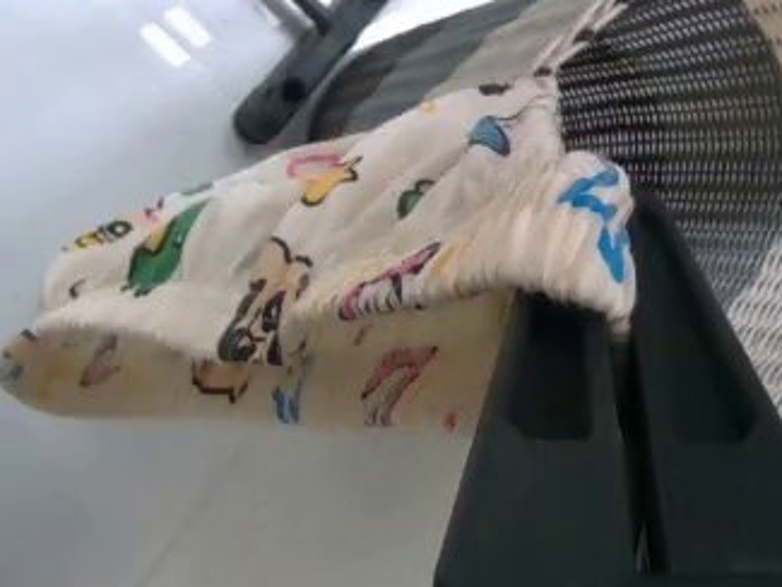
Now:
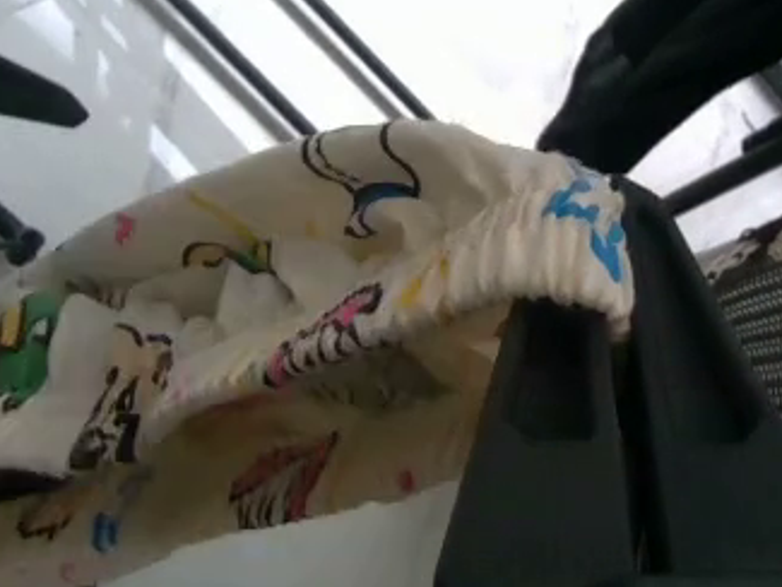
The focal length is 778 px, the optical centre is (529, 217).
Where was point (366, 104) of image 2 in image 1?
out of view
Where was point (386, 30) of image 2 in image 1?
out of view
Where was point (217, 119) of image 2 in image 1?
out of view
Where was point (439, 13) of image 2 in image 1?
out of view
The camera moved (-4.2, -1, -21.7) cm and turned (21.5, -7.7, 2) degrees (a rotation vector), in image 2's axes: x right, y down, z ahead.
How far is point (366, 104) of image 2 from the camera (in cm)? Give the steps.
In image 1: out of view, so can't triangulate
Depth by eye ~ 109.1 cm
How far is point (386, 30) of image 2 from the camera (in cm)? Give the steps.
In image 1: out of view, so can't triangulate
Depth by eye ~ 114.8 cm
